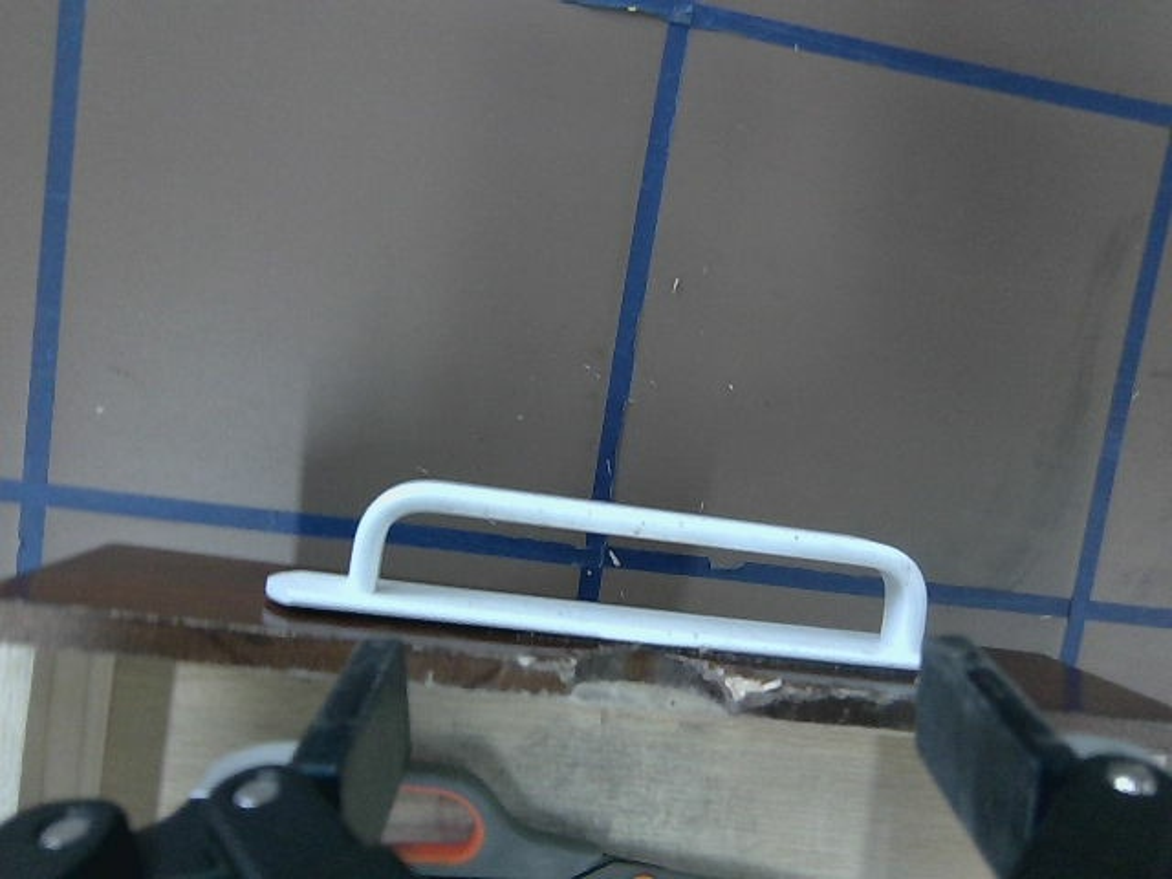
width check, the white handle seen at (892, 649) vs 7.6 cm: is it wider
Nope.

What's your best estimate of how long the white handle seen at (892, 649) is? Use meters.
0.165

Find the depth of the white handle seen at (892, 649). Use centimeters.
24.9

